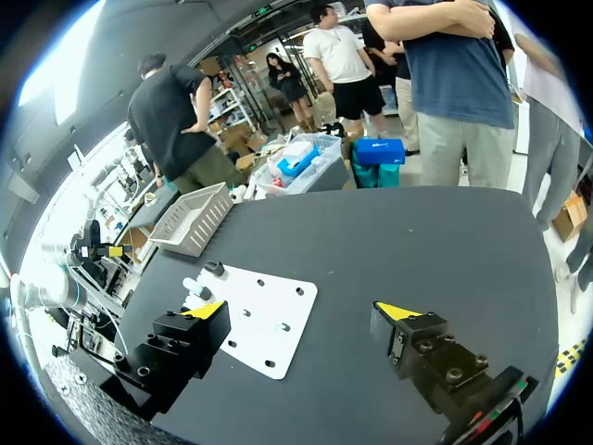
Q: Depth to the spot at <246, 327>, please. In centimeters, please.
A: 28.4
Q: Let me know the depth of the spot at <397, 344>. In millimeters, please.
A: 69
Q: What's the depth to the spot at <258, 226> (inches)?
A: 18.4
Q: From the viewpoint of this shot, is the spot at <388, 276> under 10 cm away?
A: No
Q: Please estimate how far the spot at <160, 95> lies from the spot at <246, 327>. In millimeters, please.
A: 1110
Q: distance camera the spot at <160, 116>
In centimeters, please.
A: 68.0
